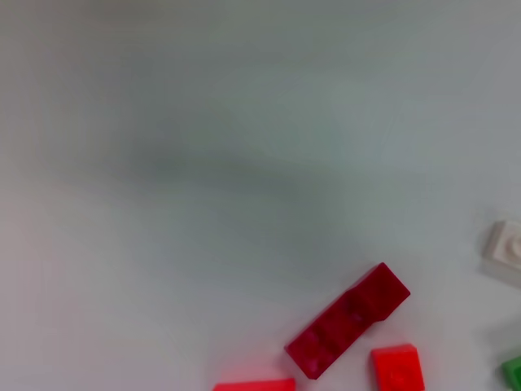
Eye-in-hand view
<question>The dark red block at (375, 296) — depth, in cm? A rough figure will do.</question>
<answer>It's roughly 19 centimetres from the lens.</answer>
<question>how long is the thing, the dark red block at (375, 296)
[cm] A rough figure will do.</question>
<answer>5 centimetres.</answer>
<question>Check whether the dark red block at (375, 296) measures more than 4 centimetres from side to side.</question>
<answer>no</answer>
